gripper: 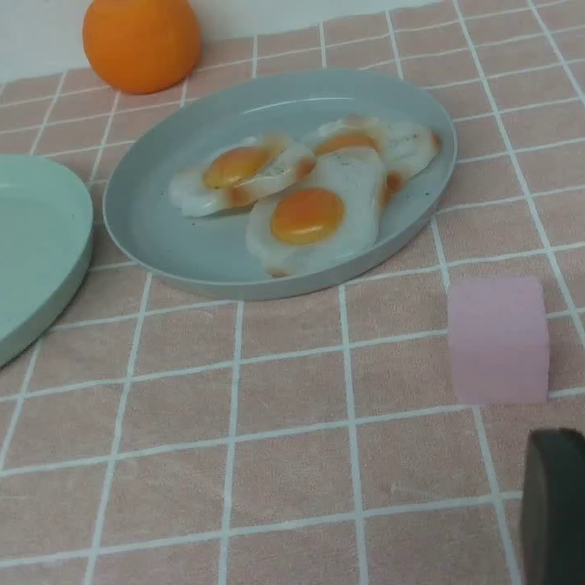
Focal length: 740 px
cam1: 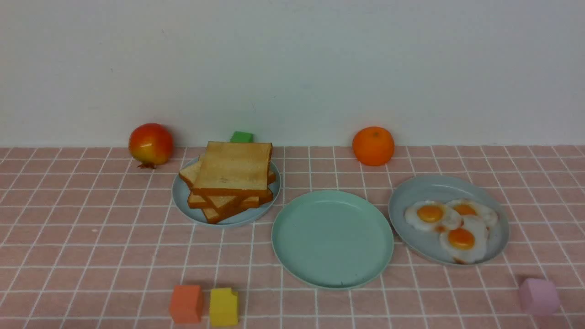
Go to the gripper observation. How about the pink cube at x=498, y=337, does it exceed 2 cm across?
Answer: yes
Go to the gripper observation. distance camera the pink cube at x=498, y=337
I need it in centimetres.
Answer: roughly 30.2 cm
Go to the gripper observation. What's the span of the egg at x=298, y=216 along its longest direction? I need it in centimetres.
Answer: roughly 9.2 cm
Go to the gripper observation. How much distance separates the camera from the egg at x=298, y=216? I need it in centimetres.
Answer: roughly 41.2 cm
